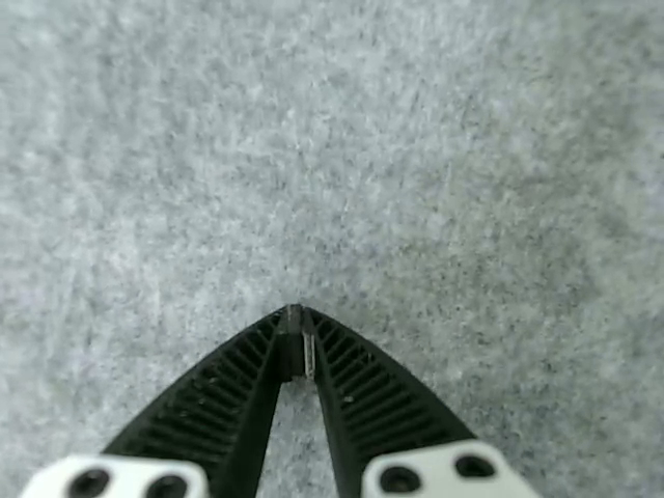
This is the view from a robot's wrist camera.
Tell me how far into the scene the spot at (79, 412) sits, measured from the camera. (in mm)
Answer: 127
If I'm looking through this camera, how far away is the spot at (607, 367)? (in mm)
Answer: 121
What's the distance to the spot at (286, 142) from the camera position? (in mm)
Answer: 118
